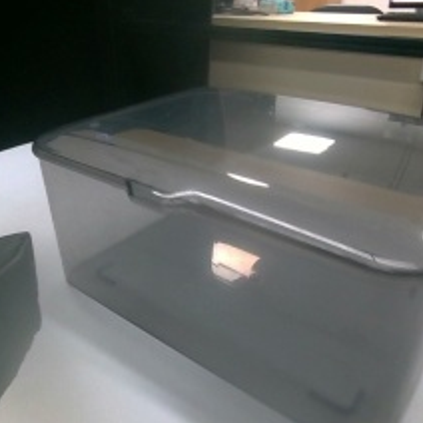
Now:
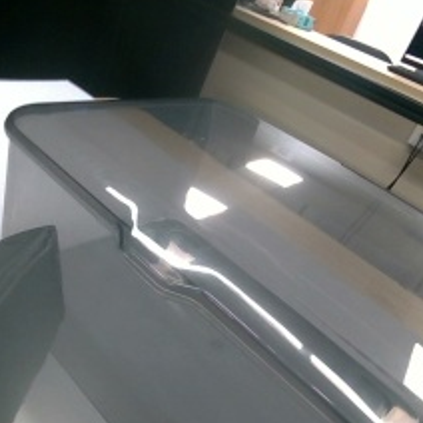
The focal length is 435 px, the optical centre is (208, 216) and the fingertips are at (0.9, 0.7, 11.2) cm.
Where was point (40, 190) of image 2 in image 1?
[74, 193]
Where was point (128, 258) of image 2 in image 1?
[137, 201]
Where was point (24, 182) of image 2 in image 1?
[61, 193]
